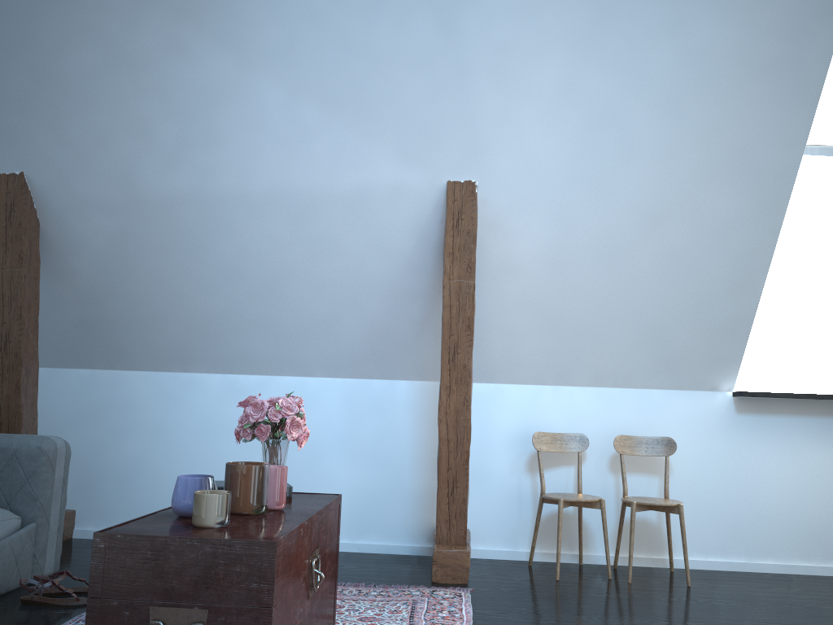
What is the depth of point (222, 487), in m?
2.44
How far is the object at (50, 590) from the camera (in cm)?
278.0
